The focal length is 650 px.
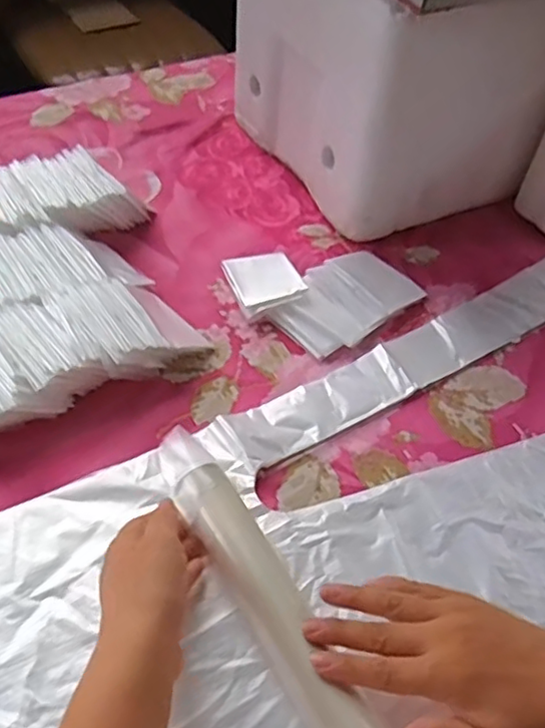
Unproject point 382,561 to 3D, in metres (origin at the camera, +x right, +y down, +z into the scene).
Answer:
(0.079, 0.142, 0.460)

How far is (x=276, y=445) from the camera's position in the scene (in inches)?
20.10

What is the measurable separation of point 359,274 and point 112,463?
0.301 metres

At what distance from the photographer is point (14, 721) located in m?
0.371

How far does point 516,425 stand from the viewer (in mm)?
553

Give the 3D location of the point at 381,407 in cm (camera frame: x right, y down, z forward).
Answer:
(9.2, 3.8, 55.2)

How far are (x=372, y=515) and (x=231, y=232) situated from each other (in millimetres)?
348

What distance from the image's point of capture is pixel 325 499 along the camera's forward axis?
492 millimetres

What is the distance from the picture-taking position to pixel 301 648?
1.256ft

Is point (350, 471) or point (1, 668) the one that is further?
point (350, 471)

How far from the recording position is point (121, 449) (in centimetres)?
50.3

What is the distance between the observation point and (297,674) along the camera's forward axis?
0.376 meters

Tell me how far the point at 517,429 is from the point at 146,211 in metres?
0.425

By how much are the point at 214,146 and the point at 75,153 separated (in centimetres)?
18.6

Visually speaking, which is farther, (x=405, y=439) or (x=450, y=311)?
(x=450, y=311)

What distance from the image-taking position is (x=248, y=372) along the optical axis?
569 mm

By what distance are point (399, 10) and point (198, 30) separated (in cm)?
104.7

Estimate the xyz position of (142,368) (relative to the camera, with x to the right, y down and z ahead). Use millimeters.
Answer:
(-110, 4, 544)

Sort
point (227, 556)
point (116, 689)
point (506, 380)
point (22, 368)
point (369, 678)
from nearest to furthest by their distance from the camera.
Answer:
1. point (116, 689)
2. point (369, 678)
3. point (227, 556)
4. point (22, 368)
5. point (506, 380)

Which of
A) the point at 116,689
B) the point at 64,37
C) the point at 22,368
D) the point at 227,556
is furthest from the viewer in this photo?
the point at 64,37

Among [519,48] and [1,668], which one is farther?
[519,48]

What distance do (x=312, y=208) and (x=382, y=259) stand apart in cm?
11.0

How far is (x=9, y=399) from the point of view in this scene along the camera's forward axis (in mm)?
478
